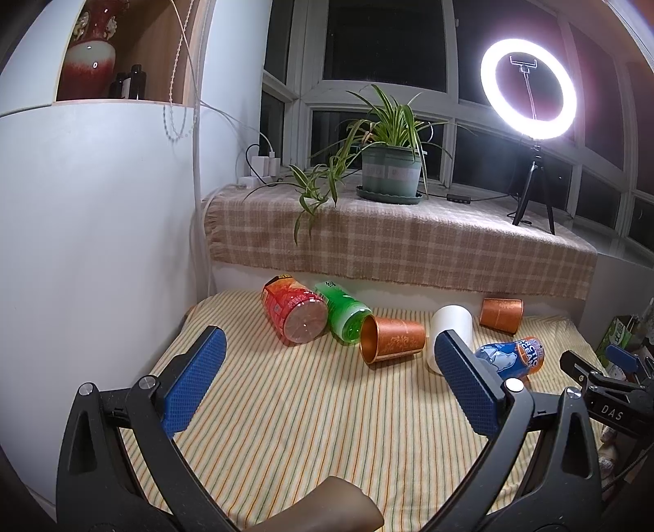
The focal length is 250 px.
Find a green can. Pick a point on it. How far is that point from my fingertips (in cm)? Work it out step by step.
Where the fingertips would meet: at (327, 325), depth ≈ 13.1 cm
Green can: at (342, 313), depth ≈ 37.8 cm
Forward = object depth - fingertip depth = 37.8 - 13.1 = 24.7 cm
Right of the fingertips ≈ 2.3 cm
Down from the fingertips ≈ 4.8 cm
Total distance = √(forward² + right² + down²) = √(24.7² + 2.3² + 4.8²) = 25.3 cm
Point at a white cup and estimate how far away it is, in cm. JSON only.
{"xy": [452, 318], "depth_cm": 34.4}
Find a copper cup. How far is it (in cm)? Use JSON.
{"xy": [391, 339], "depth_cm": 32.6}
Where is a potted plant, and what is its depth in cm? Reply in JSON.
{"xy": [390, 166], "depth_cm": 47.1}
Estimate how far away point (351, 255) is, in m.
0.45
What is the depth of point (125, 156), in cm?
25.8
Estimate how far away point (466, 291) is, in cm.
44.4
